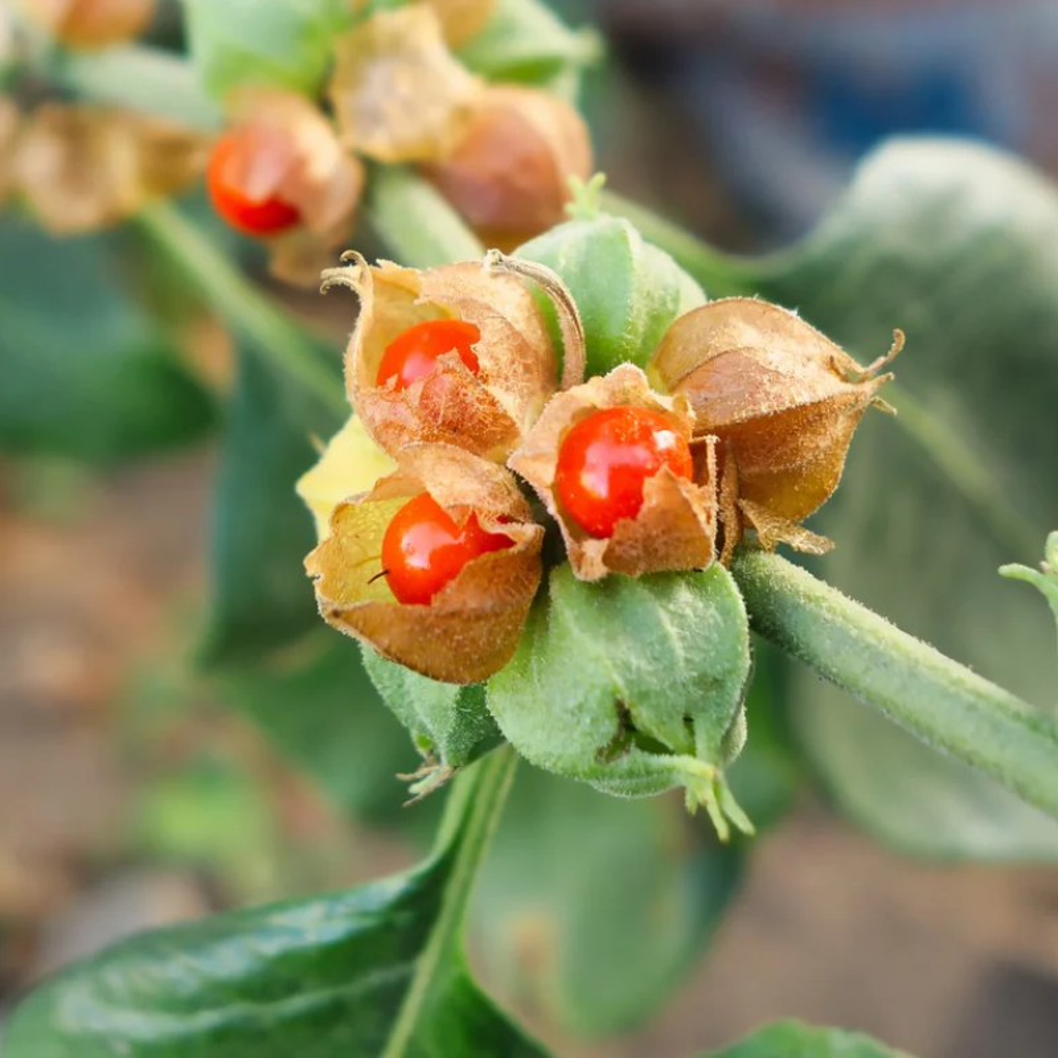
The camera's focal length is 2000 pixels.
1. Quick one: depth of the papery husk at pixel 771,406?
Its depth is about 11.9 cm.
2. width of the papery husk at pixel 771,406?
I'd put it at 1.4 cm.
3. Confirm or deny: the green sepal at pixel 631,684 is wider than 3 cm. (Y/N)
N.
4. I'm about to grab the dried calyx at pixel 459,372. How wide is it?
Something like 1.3 cm.
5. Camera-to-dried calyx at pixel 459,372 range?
11.9 cm or so.
